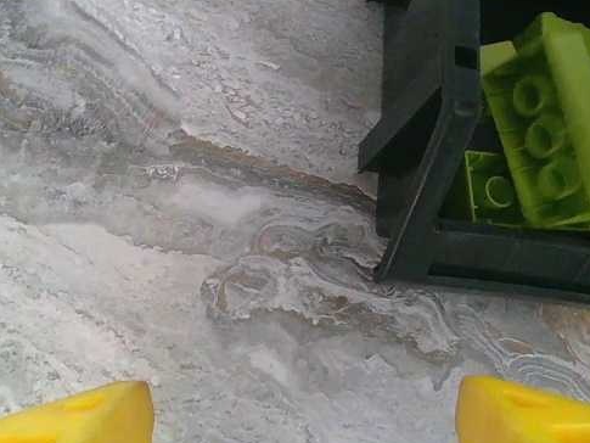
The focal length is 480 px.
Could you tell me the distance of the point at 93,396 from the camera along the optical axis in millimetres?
82

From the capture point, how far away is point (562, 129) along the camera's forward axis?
18.1cm

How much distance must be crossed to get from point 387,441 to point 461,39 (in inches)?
5.55

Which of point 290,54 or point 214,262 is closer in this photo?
point 214,262

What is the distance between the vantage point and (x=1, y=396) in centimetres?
15.1

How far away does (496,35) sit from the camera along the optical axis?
247mm

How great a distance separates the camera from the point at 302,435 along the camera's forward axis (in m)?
0.17

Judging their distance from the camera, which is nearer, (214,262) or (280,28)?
(214,262)

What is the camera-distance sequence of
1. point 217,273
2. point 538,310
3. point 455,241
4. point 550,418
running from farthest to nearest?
1. point 538,310
2. point 217,273
3. point 455,241
4. point 550,418

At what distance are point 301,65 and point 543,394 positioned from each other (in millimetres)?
173

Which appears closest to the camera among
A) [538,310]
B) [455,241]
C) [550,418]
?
[550,418]

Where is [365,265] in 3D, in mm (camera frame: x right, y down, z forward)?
(29, 18, 195)

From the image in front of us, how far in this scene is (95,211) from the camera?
175mm

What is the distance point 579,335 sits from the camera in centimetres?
21.1

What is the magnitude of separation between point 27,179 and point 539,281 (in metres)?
0.19

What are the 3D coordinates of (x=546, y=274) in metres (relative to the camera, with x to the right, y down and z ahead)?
(0.092, 0.019, 0.172)

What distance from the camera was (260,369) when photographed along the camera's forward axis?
173mm

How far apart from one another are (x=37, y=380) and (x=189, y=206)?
0.257 ft

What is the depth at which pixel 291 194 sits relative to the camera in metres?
0.20

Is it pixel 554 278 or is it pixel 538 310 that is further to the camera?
pixel 538 310

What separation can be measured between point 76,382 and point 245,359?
0.188 ft

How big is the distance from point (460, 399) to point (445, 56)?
9.4 centimetres

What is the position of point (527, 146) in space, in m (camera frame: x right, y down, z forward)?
(0.093, -0.030, 0.191)
